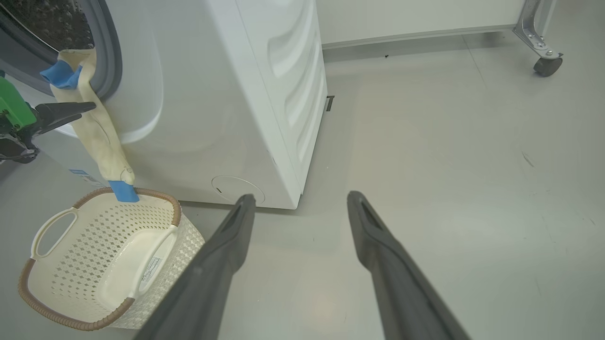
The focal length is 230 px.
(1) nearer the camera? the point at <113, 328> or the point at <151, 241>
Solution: the point at <113, 328>
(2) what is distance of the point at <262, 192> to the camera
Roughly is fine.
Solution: roughly 43 cm
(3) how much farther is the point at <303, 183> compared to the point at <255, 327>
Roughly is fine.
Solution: roughly 12 cm
